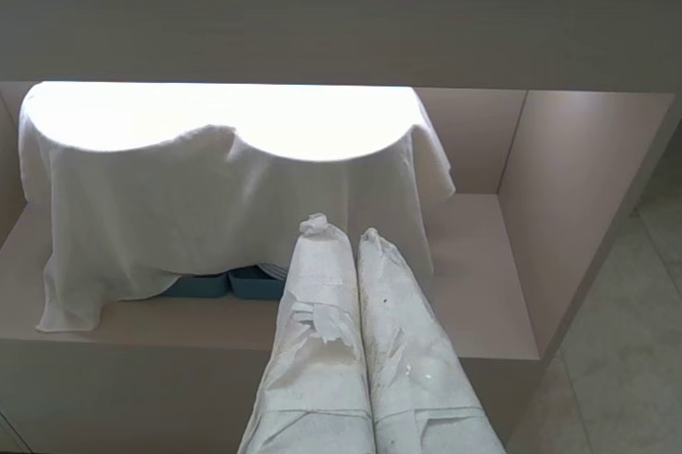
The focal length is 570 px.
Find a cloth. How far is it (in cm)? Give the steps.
Position in the image: (178, 171)
Edge pixels: (49, 208), (449, 165)
Apparent span = sqrt((449 - 49)**2 + (208 - 165)**2) = 402 px
Physical span ~ 51.7 cm
Depth = focal length * physical span / apparent span = 570 * 51.7 / 402 = 73.3 cm
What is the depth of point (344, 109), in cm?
69.7
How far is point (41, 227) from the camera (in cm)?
93.7
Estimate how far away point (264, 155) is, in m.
0.655
